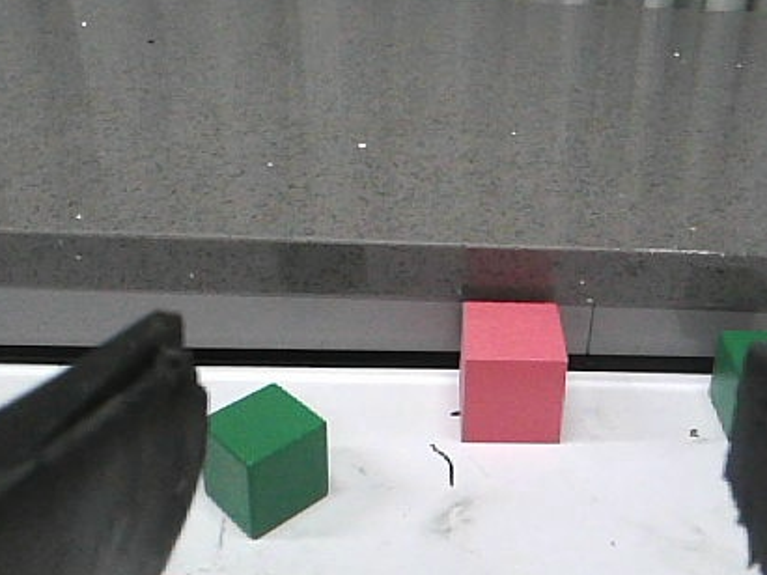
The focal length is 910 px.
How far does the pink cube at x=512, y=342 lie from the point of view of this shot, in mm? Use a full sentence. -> The pink cube at x=512, y=342 appears at a camera distance of 534 mm.
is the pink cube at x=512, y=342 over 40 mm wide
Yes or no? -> yes
